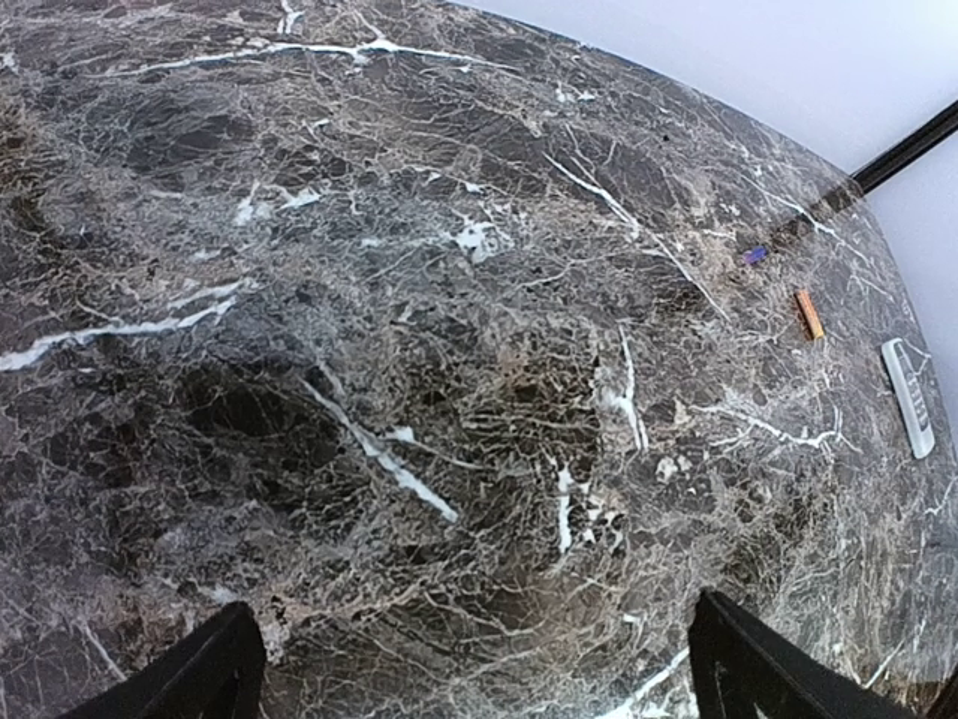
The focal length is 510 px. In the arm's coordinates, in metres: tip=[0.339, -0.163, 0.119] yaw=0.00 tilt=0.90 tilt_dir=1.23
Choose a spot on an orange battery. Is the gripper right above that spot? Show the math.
Orange battery: at (813, 322)
Spot straight below the gripper: (369, 603)
Gap right in the image ~ 0.354 m
Gap up in the image ~ 0.188 m
Image right, in the arm's axes = (cos(yaw), sin(yaw)) = (cos(0.00), sin(0.00)) = (1.000, 0.000)
Image up, in the arm's axes = (-sin(yaw), cos(yaw)) = (0.000, 1.000)
Move = gap right * image right + gap up * image up = 0.354 * (1.000, 0.000) + 0.188 * (0.000, 1.000) = (0.354, 0.188) m
Target = tip + move = (0.339, -0.163) + (0.354, 0.188) = (0.693, 0.025) m
Length of the move = sqrt(0.354**2 + 0.188**2) = 0.401 m
Lined up (within 0.02 m)? 0.401 >= 0.02, so no
